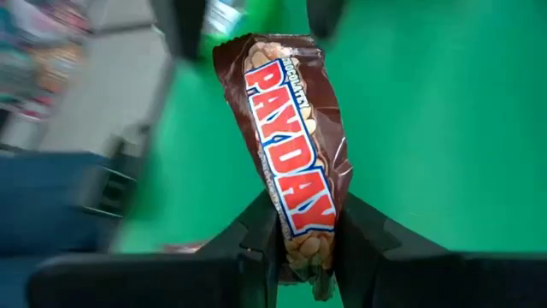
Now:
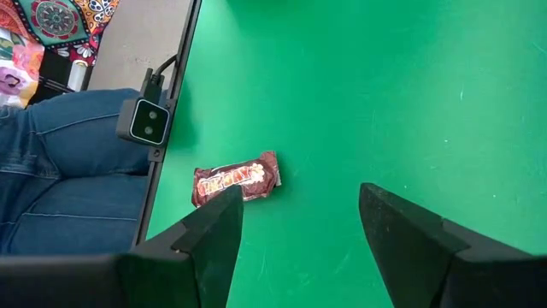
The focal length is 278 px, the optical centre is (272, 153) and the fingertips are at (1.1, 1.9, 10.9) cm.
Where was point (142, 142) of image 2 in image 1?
[99, 214]
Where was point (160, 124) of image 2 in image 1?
[122, 195]
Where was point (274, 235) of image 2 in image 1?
out of view
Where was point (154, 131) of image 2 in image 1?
[112, 203]
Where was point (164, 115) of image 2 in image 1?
[128, 186]
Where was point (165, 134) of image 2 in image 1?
[125, 205]
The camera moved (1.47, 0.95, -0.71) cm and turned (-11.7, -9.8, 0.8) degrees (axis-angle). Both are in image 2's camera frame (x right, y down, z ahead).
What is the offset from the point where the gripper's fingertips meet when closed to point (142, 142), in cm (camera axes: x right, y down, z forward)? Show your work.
Match in image 1: (99, 214)
Lens distortion: too large to triangulate
Depth by eye ≈ 30.1 cm
Right of the camera = (x - centre x) × depth / focal length = (142 - 272) × 30.1 / 278 = -14.1 cm
Down from the camera = (y - centre y) × depth / focal length = (142 - 153) × 30.1 / 278 = -1.2 cm
Offset = (right, down, depth) - fingertips = (-14.1, -1.2, 30.1) - (1.1, 1.9, 10.9) = (-15.2, -3.1, 19.2) cm
Would the fingertips close on that exact spot? no
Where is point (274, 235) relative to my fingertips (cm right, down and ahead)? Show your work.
Match in image 1: out of view, so can't triangulate
Depth by eye ≈ 25.7 cm
Right of the camera = (x - centre x) × depth / focal length = (274 - 272) × 25.7 / 278 = 0.2 cm
Down from the camera = (y - centre y) × depth / focal length = (235 - 153) × 25.7 / 278 = 7.6 cm
Offset = (right, down, depth) - fingertips = (0.2, 7.6, 25.7) - (1.1, 1.9, 10.9) = (-0.9, 5.7, 14.8) cm
Would the fingertips close on that exact spot? no
